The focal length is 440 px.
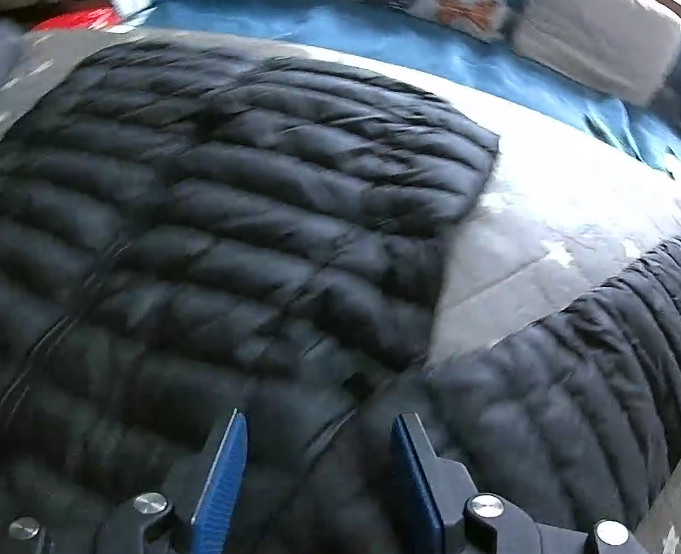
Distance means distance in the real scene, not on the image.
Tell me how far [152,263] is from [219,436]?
0.165 metres

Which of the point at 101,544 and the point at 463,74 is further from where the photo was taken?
the point at 463,74

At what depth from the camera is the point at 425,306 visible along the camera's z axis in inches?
8.91

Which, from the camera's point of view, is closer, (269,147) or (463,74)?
(269,147)

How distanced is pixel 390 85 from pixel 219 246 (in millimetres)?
218

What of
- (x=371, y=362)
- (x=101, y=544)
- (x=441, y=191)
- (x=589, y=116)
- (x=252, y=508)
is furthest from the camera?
(x=589, y=116)

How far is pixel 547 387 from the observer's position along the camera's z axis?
193mm

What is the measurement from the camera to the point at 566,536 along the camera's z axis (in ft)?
0.212

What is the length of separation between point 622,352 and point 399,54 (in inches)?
44.21

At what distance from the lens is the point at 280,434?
0.180 metres

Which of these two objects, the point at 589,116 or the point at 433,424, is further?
the point at 589,116

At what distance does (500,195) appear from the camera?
1.079 ft

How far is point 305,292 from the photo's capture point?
0.227 meters

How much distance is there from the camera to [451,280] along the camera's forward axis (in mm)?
274

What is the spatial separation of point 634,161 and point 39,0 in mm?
3291

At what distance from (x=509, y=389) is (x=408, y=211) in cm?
12.3

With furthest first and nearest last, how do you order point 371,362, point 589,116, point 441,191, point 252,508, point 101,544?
1. point 589,116
2. point 441,191
3. point 371,362
4. point 252,508
5. point 101,544

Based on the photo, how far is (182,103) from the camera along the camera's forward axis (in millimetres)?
317

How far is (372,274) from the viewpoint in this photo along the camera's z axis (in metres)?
0.235

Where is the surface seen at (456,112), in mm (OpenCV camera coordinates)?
(100, -140, 341)

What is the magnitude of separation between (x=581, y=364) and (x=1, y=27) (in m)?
0.825

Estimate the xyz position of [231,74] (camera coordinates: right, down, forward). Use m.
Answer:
(-0.095, -0.182, 0.348)

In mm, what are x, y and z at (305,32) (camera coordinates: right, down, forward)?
(-92, -728, 1134)
